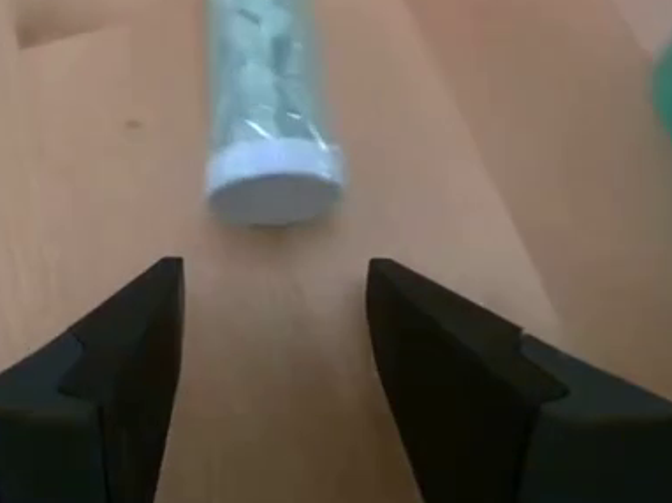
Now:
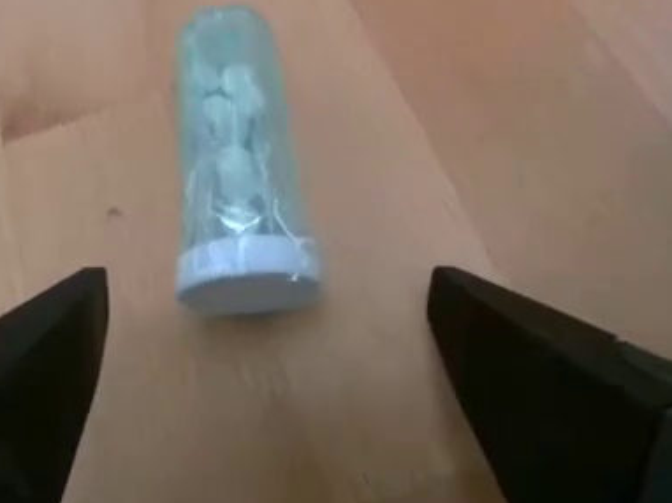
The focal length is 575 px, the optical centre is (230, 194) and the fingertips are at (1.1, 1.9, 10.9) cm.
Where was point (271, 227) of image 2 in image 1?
[301, 132]
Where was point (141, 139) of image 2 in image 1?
[160, 57]
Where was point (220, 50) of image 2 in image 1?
out of view
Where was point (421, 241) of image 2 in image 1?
[428, 157]
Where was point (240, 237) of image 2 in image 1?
[270, 140]
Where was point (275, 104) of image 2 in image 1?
[303, 22]
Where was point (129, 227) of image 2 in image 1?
[149, 139]
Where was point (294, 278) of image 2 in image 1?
[323, 177]
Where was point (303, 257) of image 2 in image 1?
[329, 160]
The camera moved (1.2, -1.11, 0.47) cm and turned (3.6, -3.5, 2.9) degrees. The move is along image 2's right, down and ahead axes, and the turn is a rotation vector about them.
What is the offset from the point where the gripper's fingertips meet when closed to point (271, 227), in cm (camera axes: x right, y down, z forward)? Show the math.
In image 1: (301, 132)
Lens distortion: small
With the camera's turn undone = (301, 132) rotated by (-3.6, 3.5, -2.9) degrees = (334, 164)
Parallax in x = 334 − 271 = 63 px
Pixels from centre = 334 − 230 = 104 px
Depth = (focal length × move right − pixels from centre × move ahead) / parallax = (575 × 1.2 − 104 × 0.47) / 63 = (690 − 48.88) / 63 = 641.12 / 63 = 10.2 cm
Right of the camera = (x − centre x) × depth / focal length = (271 − 230) × 10.2 / 575 = 0.7 cm
Down from the camera = (y − centre y) × depth / focal length = (227 − 194) × 10.2 / 575 = 0.6 cm
From the fingertips = (right, down, depth) − fingertips = (0.7, 0.6, 10.2) − (1.1, 1.9, 10.9) = (-0.4, -1.3, -0.7) cm
Would closing now pinch that exact spot? maybe
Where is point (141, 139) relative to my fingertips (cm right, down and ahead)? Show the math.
In image 1: (160, 57)
Lens distortion: small
With the camera's turn undone = (160, 57) rotated by (-3.6, 3.5, -2.9) degrees = (190, 98)
Parallax in x = 190 − 141 = 49 px
Pixels from centre = 190 − 230 = -40 px
Depth = (focal length × move right − pixels from centre × move ahead) / parallax = (575 × 1.2 − (-40) × 0.47) / 49 = (690 − (-18.8)) / 49 = 708.8 / 49 = 14.5 cm
Right of the camera = (x − centre x) × depth / focal length = (141 − 230) × 14.5 / 575 = -2.2 cm
Down from the camera = (y − centre y) × depth / focal length = (139 − 194) × 14.5 / 575 = -1.4 cm
From the fingertips = (right, down, depth) − fingertips = (-2.2, -1.4, 14.5) − (1.1, 1.9, 10.9) = (-3.3, -3.3, 3.6) cm
Would closing now pinch that exact spot? no
